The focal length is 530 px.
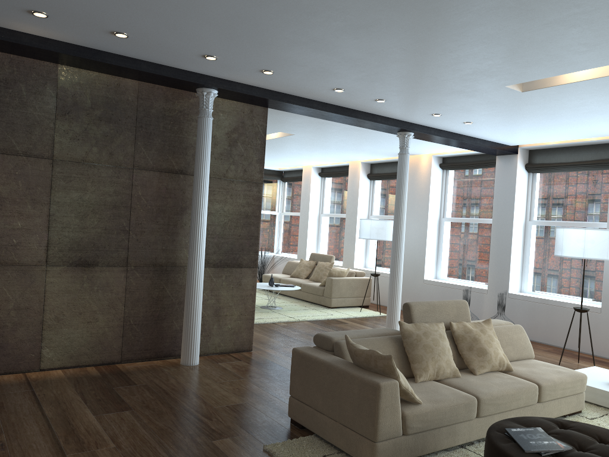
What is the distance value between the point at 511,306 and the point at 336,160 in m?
4.96

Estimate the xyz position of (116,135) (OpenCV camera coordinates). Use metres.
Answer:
(-1.88, -0.93, 5.29)

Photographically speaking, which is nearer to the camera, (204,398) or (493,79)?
(204,398)

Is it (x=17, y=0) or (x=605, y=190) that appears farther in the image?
(x=605, y=190)

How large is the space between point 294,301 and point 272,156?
3.31 meters

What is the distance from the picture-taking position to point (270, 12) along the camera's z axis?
365 centimetres

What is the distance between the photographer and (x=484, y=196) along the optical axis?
9.33 metres

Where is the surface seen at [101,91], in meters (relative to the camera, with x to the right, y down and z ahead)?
(-1.99, -1.35, 5.19)

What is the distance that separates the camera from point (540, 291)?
8.34 metres

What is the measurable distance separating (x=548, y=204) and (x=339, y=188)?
5.35m

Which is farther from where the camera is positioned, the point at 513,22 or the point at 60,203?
the point at 60,203

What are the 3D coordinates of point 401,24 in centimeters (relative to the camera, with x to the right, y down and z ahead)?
(68, -144, 371)

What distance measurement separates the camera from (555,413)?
14.6 feet

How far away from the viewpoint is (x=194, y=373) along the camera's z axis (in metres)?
5.25

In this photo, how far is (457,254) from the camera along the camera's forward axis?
972 cm

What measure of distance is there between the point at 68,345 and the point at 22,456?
1.94 m

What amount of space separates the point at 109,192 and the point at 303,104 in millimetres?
2333

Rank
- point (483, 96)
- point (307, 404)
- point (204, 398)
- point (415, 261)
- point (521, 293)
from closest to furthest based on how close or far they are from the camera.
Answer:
point (307, 404)
point (204, 398)
point (483, 96)
point (521, 293)
point (415, 261)

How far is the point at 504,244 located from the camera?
8.53 metres

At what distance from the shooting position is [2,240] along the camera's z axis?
4.76m

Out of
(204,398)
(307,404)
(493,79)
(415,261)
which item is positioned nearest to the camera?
(307,404)

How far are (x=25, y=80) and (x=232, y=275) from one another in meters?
2.85

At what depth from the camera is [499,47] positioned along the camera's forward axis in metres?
4.03
